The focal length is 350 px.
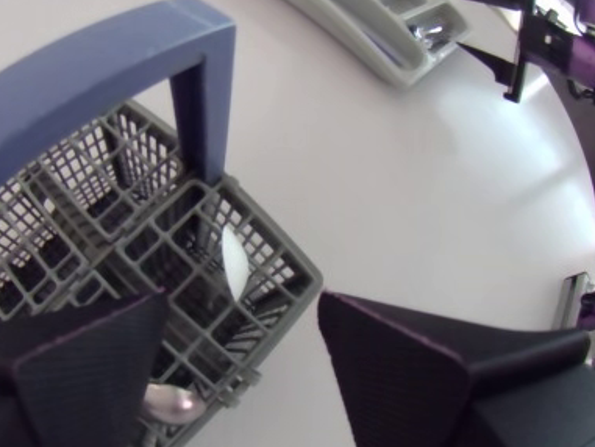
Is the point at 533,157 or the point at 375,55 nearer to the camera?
the point at 375,55

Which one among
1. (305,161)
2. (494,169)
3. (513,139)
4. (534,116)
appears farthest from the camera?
(534,116)

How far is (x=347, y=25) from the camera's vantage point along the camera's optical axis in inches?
13.52

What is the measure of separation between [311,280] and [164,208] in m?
0.067

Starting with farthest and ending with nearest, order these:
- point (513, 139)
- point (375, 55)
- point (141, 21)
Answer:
point (513, 139) → point (375, 55) → point (141, 21)

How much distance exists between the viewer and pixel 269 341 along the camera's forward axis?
134 mm

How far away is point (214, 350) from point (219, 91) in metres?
0.093

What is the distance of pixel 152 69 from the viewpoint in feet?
0.195

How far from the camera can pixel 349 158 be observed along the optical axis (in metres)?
0.327

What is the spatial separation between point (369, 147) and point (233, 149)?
0.135 m

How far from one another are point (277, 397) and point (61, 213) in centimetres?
19.4

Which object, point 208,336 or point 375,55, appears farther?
point 375,55

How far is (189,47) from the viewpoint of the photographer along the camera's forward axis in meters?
0.064

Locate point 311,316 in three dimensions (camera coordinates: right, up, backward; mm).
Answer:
(12, -71, -266)

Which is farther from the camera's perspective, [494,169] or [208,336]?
[494,169]

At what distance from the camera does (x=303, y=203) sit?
0.970 feet

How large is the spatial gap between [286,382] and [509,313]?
0.262 m

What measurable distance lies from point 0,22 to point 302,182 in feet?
1.337

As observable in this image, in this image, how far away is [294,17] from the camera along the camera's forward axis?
37.9cm

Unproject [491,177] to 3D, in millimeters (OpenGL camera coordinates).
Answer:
(243, 53, -391)

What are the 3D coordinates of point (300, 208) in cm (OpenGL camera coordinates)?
(0.3, 1.2, -29.3)

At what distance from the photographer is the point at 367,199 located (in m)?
0.318

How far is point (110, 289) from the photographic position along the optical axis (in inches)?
4.75
